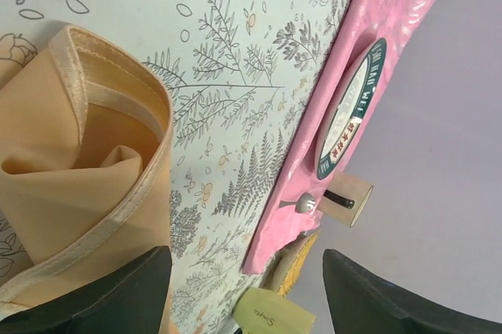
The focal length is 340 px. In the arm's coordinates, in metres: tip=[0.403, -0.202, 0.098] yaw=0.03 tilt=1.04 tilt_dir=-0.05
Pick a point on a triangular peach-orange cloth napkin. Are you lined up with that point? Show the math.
Triangular peach-orange cloth napkin: pixel (73, 137)
Going straight down, the gripper lands at: (114, 185)
Gap right in the image ≈ -0.015 m
Gap up in the image ≈ 0.049 m
Image right, in the arm's axes = (cos(yaw), sin(yaw)) = (cos(0.03), sin(0.03)) = (1.000, 0.030)
Image up, in the arm's axes = (-sin(yaw), cos(yaw)) = (-0.030, 1.000)
Move = gap right · image right + gap up · image up = -0.015 · (1.000, 0.030) + 0.049 · (-0.030, 1.000) = (-0.016, 0.049) m
New position = tip + move = (0.403, -0.202) + (-0.016, 0.049) = (0.387, -0.153) m
Length of the move = √((-0.016)² + 0.049²) = 0.052 m
Lined up (within 0.02 m)? 0.052 ≥ 0.02, so no
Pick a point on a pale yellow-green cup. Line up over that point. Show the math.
Pale yellow-green cup: pixel (271, 321)
Going straight down, the gripper lands at: (114, 185)
Gap right in the image ≈ 0.096 m
Gap up in the image ≈ -0.365 m
Image right, in the arm's axes = (cos(yaw), sin(yaw)) = (cos(0.03), sin(0.03)) = (1.000, 0.030)
Image up, in the arm's axes = (-sin(yaw), cos(yaw)) = (-0.030, 1.000)
Move = gap right · image right + gap up · image up = 0.096 · (1.000, 0.030) + (-0.365) · (-0.030, 1.000) = (0.107, -0.362) m
New position = tip + move = (0.403, -0.202) + (0.107, -0.362) = (0.510, -0.564) m
Length of the move = √(0.107² + (-0.362)²) = 0.377 m
Lined up before the move (within 0.02 m)? 0.377 ≥ 0.02, so no
